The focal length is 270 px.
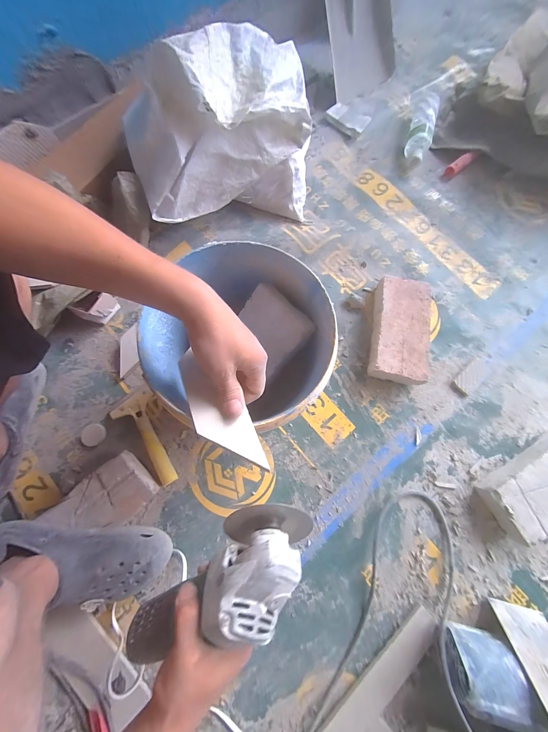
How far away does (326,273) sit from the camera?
610 millimetres

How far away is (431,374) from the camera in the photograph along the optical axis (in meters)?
0.558

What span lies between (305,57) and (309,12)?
9.3cm

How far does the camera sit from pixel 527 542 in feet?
1.482

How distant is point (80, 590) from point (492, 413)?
774mm

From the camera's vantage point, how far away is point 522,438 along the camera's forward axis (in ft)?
1.752

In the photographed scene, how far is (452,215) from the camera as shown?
25.75 inches

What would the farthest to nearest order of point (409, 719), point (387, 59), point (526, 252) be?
1. point (387, 59)
2. point (526, 252)
3. point (409, 719)

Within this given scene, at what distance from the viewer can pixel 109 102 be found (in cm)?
57.5

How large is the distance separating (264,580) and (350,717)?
1.392 feet

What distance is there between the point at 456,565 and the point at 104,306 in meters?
0.816

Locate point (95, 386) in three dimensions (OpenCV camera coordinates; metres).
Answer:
(-0.356, 0.040, 0.532)

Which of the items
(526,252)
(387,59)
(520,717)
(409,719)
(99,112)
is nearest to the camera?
(520,717)

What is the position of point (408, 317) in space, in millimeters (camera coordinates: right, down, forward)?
(272, -98, 540)

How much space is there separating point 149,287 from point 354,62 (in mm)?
1050

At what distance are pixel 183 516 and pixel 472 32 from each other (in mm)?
1615

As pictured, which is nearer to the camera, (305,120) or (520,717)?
(520,717)

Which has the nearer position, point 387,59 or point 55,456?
point 55,456

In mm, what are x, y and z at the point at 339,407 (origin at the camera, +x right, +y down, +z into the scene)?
(134, 85, 543)

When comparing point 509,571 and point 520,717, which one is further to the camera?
point 509,571

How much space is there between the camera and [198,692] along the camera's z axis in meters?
0.238

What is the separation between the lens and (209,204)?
0.568 metres

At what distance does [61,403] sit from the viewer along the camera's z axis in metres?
0.522
